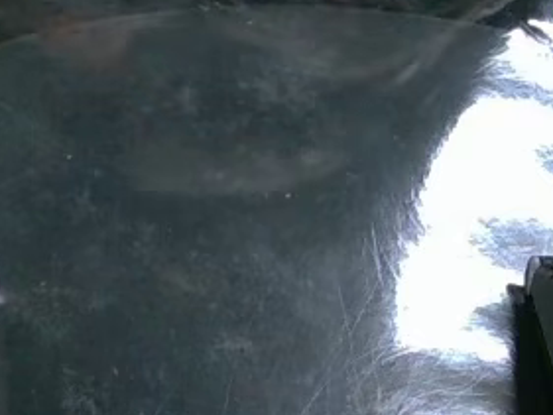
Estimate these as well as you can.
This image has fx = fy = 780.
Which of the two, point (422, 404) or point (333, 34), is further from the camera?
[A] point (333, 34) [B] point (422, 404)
A
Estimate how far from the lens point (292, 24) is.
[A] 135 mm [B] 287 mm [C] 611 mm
A
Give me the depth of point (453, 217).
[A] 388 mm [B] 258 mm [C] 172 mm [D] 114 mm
D
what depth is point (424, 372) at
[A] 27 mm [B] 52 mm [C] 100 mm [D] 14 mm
C
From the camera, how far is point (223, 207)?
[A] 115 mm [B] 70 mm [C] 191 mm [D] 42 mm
A
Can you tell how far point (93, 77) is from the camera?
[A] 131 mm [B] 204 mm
A
